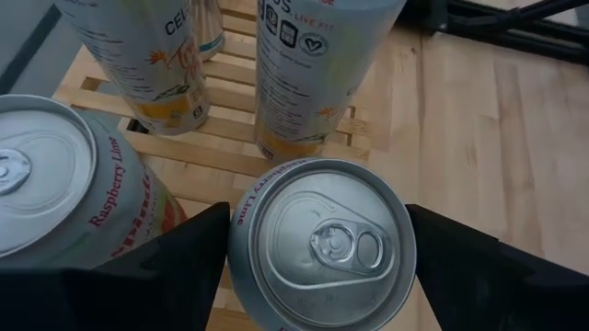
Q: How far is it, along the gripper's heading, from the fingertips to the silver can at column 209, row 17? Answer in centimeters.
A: 15.2cm
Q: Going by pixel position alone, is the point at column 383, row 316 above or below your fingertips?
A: Below
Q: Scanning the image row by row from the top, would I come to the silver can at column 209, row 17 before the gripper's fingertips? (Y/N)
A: Y
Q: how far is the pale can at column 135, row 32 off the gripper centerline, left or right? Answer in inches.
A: 3.2in to the left
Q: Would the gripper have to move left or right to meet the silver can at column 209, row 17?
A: Left
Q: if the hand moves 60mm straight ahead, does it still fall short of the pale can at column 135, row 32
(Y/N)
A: N
